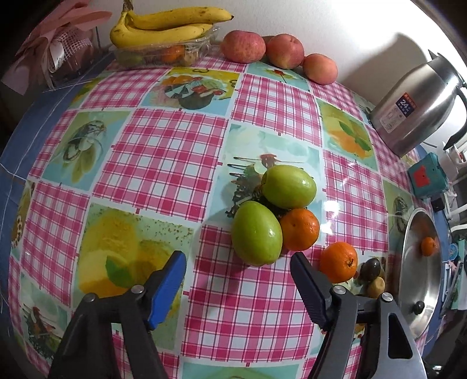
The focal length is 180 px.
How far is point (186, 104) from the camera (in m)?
0.191
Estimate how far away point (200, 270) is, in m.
0.141
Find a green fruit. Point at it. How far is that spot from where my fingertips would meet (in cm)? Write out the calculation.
Where the fingertips would meet: pixel (236, 251), depth ≈ 13.1 cm
Green fruit: pixel (256, 233), depth ≈ 12.4 cm
Forward = object depth − fingertip depth = 12.4 − 13.1 = -0.7 cm
Right of the fingertips ≈ 1.4 cm
Down from the fingertips ≈ -1.5 cm
Total distance = √(forward² + right² + down²) = √((-0.7)² + 1.4² + (-1.5)²) = 2.2 cm
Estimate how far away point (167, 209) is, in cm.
15.2
